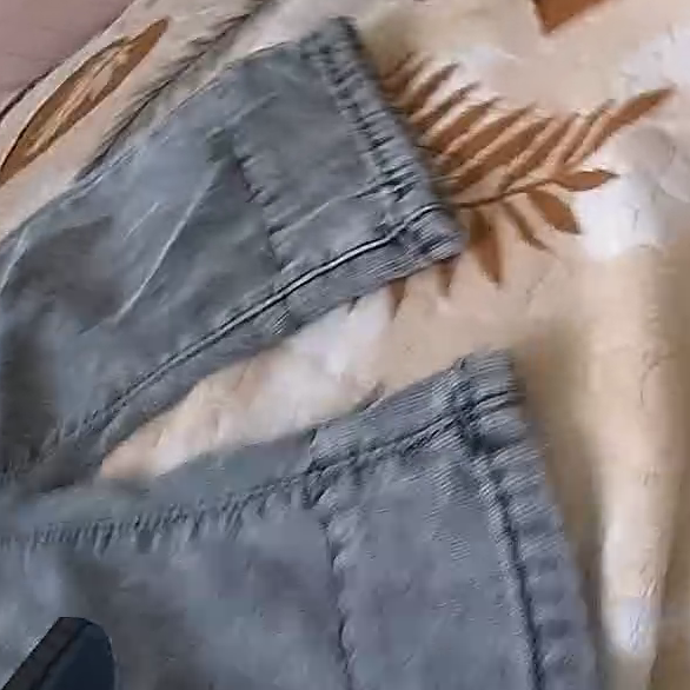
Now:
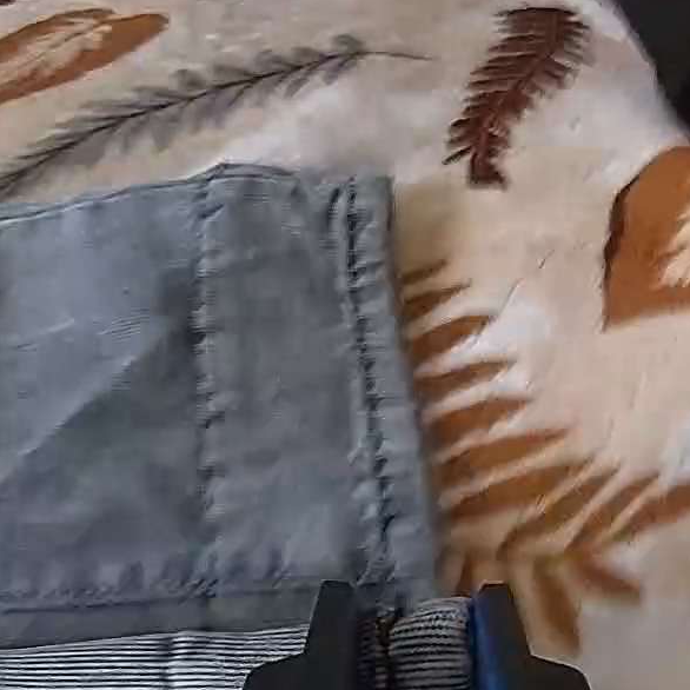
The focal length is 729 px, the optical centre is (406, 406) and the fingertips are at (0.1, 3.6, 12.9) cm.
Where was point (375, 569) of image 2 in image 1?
[397, 229]
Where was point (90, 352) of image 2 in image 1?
[175, 209]
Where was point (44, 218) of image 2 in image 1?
[124, 161]
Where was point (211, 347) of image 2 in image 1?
[254, 163]
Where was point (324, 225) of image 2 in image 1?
[306, 62]
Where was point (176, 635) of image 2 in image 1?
[270, 326]
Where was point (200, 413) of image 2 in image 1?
[258, 202]
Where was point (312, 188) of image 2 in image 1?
[290, 46]
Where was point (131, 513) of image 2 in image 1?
[226, 277]
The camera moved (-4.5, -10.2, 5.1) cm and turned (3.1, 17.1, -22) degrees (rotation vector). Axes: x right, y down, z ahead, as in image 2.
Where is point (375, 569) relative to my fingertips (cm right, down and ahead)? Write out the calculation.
Match in image 1: (397, 229)
Lens distortion: small
With the camera's turn undone = (397, 229) rotated by (-3.1, -17.1, 22) degrees = (242, 232)
Parallax in y = 232 − 569 = -337 px
Pixels from centre = 232 − 406 = -174 px
Depth = (focal length × move down − pixels from centre × move ahead) / parallax = (729 × (-10.2) − (-174) × 5.1) / (-337) = (-7435.8 − (-887.4)) / (-337) = -6548.4 / (-337) = 19.4 cm
Right of the camera = (x − centre x) × depth / focal length = (375 − 406) × 19.4 / 729 = -0.8 cm
Down from the camera = (y − centre y) × depth / focal length = (569 − 406) × 19.4 / 729 = 4.3 cm
Offset = (right, down, depth) − fingertips = (-0.8, 4.3, 19.4) − (0.1, 3.6, 12.9) = (-0.9, 0.7, 6.5) cm
Between the fingers? no
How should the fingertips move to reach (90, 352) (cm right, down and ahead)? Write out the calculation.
Match in image 1: (175, 209)
Lens distortion: too large to triangulate
Estimated depth ≈ 21.5 cm
Right of the camera ≈ -10.0 cm
Down from the camera ≈ -1.7 cm
Offset = (right, down, depth) − fingertips = (-10.0, -1.7, 21.5) − (0.1, 3.6, 12.9) = (-10.1, -5.3, 8.6) cm
Between the fingers? no
